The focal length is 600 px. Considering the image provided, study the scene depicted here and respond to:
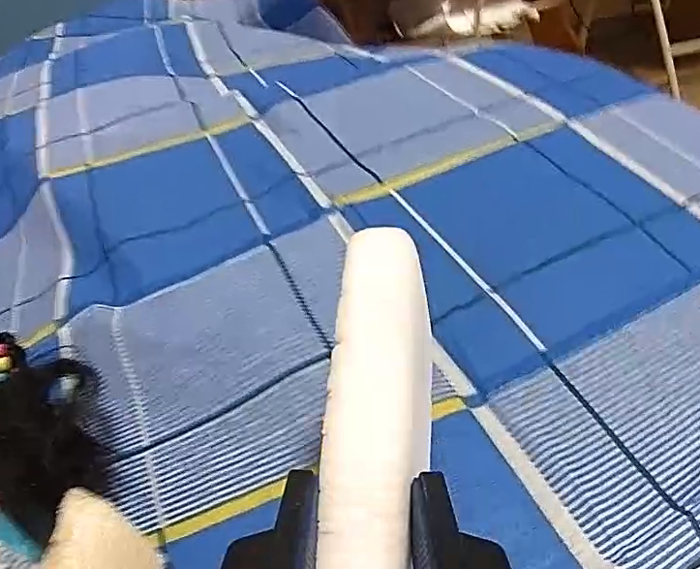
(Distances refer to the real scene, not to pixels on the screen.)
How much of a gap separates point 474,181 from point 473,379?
14.4cm

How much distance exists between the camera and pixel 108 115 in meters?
0.467

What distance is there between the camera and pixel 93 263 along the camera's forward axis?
35.8cm

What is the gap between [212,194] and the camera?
1.263 feet

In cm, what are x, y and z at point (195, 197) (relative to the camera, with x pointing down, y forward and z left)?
(-5.9, 38.5, 10.3)

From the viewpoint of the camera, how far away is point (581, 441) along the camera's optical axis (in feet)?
0.673

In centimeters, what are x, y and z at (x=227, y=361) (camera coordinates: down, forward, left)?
(3.5, 27.2, 5.7)

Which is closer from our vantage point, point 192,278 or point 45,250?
point 192,278

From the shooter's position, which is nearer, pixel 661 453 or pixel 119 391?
pixel 661 453

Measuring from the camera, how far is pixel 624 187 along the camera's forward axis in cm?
31.3

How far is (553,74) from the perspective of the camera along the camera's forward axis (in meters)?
0.434

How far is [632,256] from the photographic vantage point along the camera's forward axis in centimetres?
27.2

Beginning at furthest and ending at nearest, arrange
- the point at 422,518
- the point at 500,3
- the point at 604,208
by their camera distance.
1. the point at 500,3
2. the point at 604,208
3. the point at 422,518

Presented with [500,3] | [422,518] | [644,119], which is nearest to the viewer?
[422,518]

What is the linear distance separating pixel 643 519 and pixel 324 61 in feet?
1.651

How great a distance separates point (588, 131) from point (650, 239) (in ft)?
0.379

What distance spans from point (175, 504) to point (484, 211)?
215 mm

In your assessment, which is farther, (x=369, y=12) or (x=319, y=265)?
(x=369, y=12)

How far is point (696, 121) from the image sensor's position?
0.357 meters

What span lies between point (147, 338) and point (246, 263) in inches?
2.68

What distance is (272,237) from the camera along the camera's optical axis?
1.109 feet

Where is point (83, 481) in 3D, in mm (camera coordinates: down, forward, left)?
(72, 200, 101)

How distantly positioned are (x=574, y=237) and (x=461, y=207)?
66 mm
